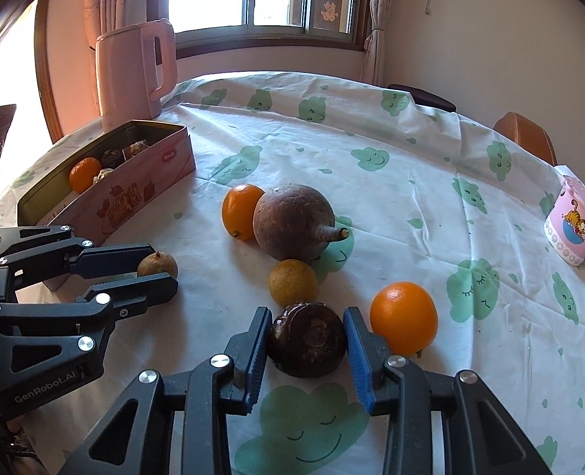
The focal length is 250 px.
Tell me the distance between the camera and the spot at (313, 88). -> Approx. 333 mm.
how much further back is the spot at (180, 292) compared to the spot at (356, 329) -> Approx. 43 mm.
Length of the straight line joining the orange seen at (404, 318) and the spot at (475, 79)? -> Approx. 2449 mm.
In terms of depth, which comes first from the camera: the spot at (378, 280) or the orange seen at (404, 318)? -> The orange seen at (404, 318).
Along the viewing direction, how far away is the dark round fruit seen at (307, 343)? -> Approx. 98 mm.
Find which of the spot at (204, 168) and the spot at (313, 244) lies farther from the camera. -> The spot at (204, 168).
I need the actual distance from the spot at (313, 88) to the dark round fruit seen at (307, 343), not the on-screen one. -> Approx. 365 mm.
